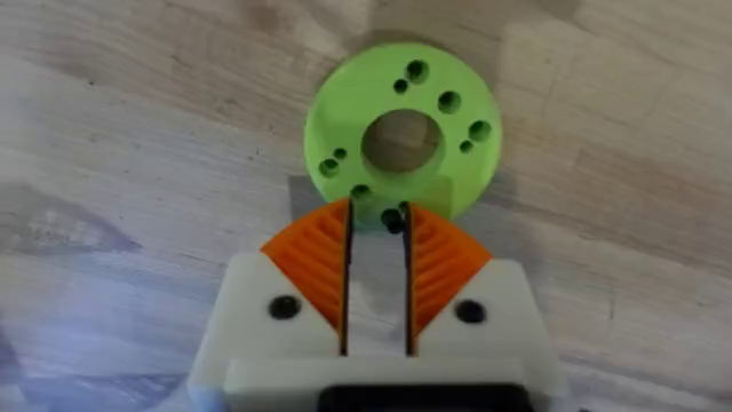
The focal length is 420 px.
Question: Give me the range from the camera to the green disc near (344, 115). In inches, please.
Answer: About 7.4 in.

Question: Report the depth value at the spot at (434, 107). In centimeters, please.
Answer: Depth: 18.0 cm.

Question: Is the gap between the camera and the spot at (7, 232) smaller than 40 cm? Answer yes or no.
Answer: yes

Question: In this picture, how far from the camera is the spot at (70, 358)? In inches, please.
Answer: 10.6 in, roughly.

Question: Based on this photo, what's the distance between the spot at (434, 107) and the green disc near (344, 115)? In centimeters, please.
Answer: Approximately 4.0 cm.

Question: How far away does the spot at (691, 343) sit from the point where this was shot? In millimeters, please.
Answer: Depth: 266 mm.

